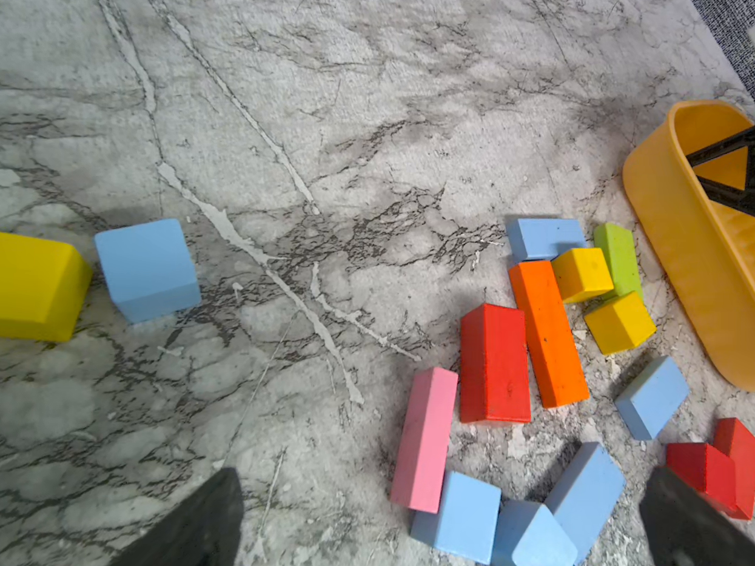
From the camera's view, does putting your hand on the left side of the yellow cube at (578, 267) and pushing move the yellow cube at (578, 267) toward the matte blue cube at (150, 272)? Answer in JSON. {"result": "no"}
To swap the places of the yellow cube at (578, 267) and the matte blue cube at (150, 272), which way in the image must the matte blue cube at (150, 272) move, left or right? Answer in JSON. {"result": "right"}
